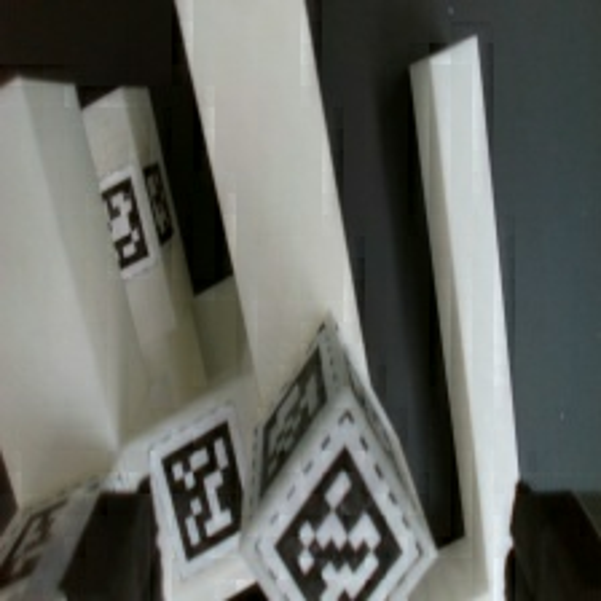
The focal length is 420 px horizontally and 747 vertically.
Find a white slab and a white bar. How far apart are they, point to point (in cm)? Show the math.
White slab: pixel (250, 63), depth ≈ 10.6 cm
White bar: pixel (71, 368), depth ≈ 11.2 cm
Offset across the image ≈ 6.5 cm
Depth offset = 11.2 - 10.6 = 0.6 cm
Distance = √(offset across the image² + depth offset²) = √(6.5² + 0.6²) = 6.5 cm
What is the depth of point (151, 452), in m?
0.12
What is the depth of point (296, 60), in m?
0.11
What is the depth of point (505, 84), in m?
0.21
